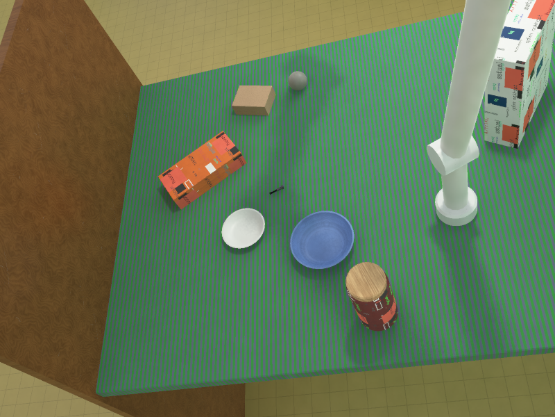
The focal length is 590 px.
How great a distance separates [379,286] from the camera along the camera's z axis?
897mm

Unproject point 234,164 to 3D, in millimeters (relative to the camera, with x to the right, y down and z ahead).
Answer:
(-93, -94, 1265)

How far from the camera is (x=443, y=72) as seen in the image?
1257mm

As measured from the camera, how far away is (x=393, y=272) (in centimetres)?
105.8

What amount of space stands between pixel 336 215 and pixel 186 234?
0.326 meters

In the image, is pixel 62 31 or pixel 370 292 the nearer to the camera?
pixel 370 292

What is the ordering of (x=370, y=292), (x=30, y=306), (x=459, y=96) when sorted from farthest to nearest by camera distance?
(x=30, y=306), (x=370, y=292), (x=459, y=96)

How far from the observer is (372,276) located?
909 mm

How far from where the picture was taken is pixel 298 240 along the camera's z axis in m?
1.129

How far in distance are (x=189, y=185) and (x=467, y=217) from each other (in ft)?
1.847

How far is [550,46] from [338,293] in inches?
23.12

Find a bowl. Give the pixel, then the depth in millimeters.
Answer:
(322, 240), 1128 millimeters

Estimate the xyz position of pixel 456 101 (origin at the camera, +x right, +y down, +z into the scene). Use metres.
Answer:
(0.229, -0.137, 0.755)

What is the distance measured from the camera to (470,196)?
1.052 metres

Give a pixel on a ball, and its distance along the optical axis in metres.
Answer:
(297, 80), 1.316 metres

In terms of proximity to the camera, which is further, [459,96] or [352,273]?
[352,273]

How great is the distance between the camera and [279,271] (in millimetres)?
1124

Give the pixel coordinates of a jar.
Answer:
(372, 296)

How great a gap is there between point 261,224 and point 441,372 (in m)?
0.909

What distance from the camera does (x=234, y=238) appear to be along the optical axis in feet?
3.899
